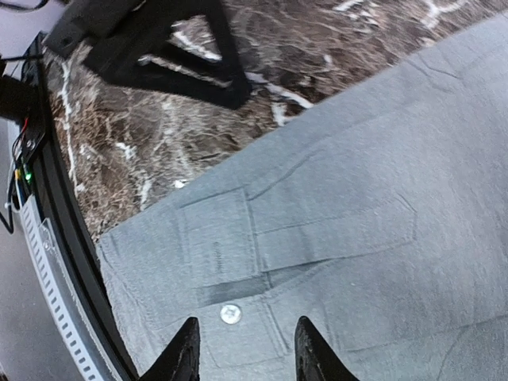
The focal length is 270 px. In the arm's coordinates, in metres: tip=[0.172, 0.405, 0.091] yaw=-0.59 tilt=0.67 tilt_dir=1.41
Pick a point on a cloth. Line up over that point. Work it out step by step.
Cloth: at (359, 220)
Spot straight below the gripper: (285, 289)
Error right in the image ~ 0.046 m
Error up in the image ~ 0.043 m
Image right, in the arm's axes = (cos(yaw), sin(yaw)) = (cos(-0.59), sin(-0.59)) = (0.831, -0.556)
Image up, in the arm's axes = (-sin(yaw), cos(yaw)) = (0.556, 0.831)
Move = error right * image right + error up * image up = 0.046 * (0.831, -0.556) + 0.043 * (0.556, 0.831) = (0.062, 0.010) m
Target = tip + move = (0.172, 0.405) + (0.062, 0.010) = (0.234, 0.415) m
Length of the move = sqrt(0.062**2 + 0.010**2) = 0.063 m
Lined up already (within 0.02 m)? 0.063 >= 0.02, so no
